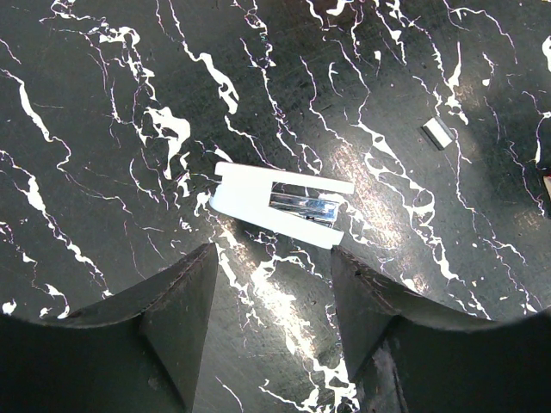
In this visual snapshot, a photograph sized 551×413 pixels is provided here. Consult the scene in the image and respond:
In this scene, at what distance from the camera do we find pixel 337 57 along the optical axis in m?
0.265

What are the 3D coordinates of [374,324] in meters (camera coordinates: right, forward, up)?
(0.025, 0.084, -0.029)

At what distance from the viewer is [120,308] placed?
78mm

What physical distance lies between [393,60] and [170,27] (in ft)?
0.583

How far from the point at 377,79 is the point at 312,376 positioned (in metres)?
0.256

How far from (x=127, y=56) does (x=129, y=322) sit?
0.849ft

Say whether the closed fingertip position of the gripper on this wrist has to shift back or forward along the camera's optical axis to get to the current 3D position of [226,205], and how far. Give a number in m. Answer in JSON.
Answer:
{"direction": "forward", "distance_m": 0.098}

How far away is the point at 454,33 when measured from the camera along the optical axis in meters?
0.264

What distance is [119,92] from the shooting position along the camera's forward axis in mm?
265

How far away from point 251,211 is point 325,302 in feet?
0.342

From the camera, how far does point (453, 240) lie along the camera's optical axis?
11.05 inches

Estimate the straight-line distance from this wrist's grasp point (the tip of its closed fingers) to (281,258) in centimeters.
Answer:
13.3

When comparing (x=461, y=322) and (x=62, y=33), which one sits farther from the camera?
(x=62, y=33)

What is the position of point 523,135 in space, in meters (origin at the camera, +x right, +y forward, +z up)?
(0.202, 0.272, 0.061)

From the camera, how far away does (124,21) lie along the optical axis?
0.852 ft

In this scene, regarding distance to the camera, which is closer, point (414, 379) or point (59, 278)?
point (414, 379)

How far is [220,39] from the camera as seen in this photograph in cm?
26.2

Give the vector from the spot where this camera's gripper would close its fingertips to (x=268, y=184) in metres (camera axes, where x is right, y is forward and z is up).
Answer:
(-0.004, 0.097, 0.038)

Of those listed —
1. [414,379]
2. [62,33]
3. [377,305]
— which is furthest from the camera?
[62,33]

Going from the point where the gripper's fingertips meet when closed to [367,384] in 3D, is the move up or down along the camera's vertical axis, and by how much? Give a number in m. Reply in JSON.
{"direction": "down", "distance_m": 0.028}

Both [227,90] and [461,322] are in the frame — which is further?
[227,90]

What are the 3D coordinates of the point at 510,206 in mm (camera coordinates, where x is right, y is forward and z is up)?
(196, 278, 3)

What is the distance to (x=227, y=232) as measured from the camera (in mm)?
277

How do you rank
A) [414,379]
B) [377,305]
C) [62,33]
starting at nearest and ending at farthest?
1. [414,379]
2. [377,305]
3. [62,33]

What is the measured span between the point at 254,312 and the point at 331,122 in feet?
0.558

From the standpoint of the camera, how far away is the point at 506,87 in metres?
0.268

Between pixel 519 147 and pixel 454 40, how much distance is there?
10.2cm
